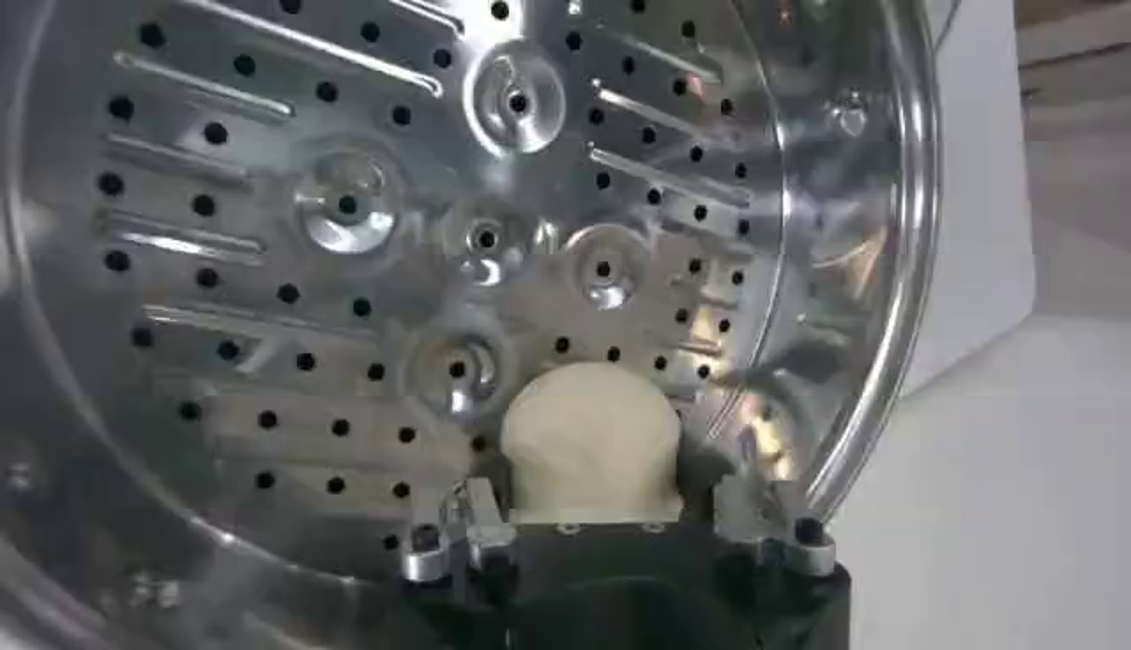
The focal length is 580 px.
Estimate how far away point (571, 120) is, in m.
0.22
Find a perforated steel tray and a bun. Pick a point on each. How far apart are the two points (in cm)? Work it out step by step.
Perforated steel tray: at (336, 230), depth ≈ 19.9 cm
Bun: at (589, 438), depth ≈ 19.5 cm
Gap across the image ≈ 11.3 cm
Depth gap = 19.9 − 19.5 = 0.4 cm
Distance = √(gap across the image² + depth gap²) = √(11.3² + 0.4²) = 11.3 cm
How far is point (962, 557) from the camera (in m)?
0.38
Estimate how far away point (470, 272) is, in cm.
22.0
